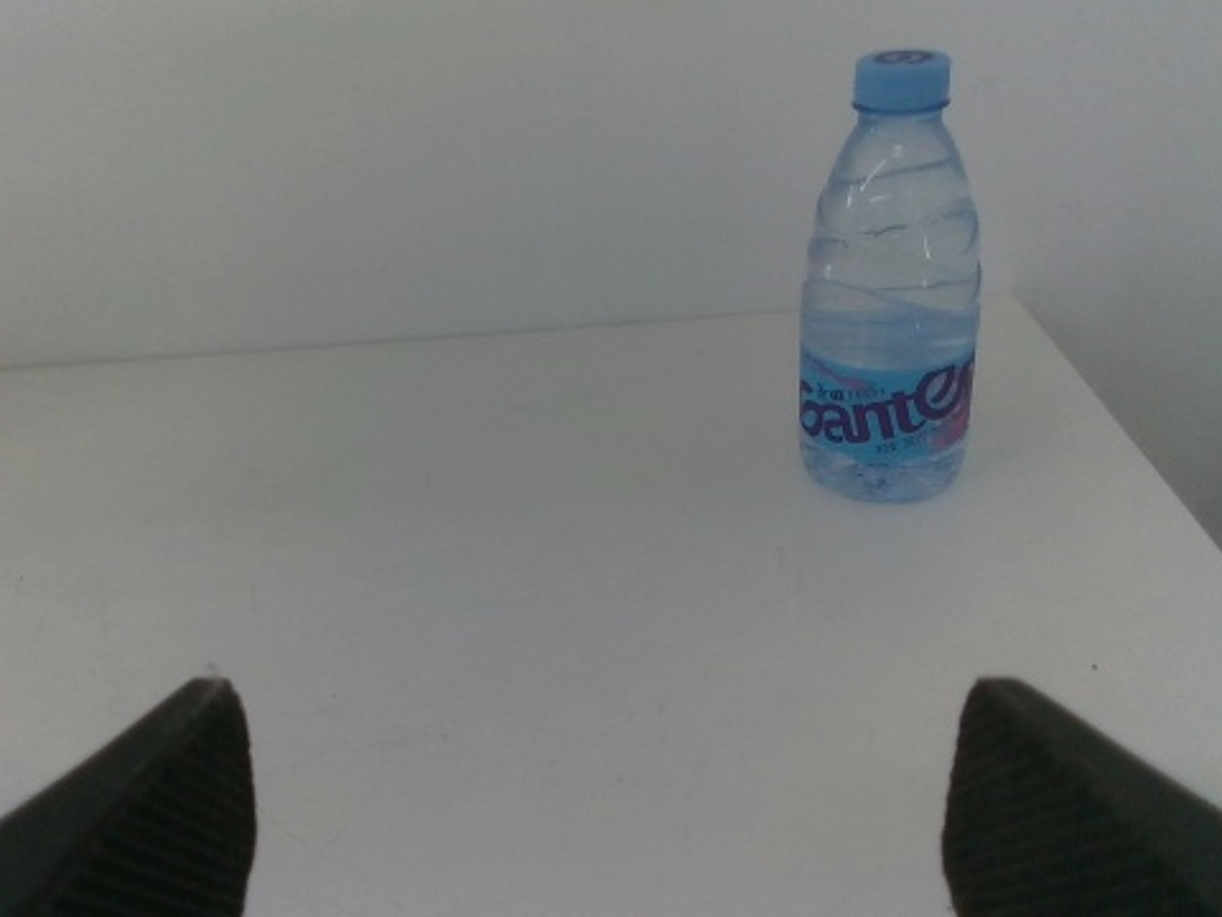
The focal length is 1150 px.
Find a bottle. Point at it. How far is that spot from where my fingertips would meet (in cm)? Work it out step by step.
Where the fingertips would meet: at (603, 764), depth ≈ 11.9 cm
Bottle: at (892, 255), depth ≈ 40.4 cm
Forward = object depth - fingertip depth = 40.4 - 11.9 = 28.5 cm
Right of the fingertips ≈ 11.7 cm
Down from the fingertips ≈ -10.2 cm
Distance = sqrt(forward^2 + right^2 + down^2) = sqrt(28.5^2 + 11.7^2 + (-10.2)^2) = 32.5 cm
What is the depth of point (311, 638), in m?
0.416
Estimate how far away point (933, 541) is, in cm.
43.5
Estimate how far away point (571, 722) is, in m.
0.367
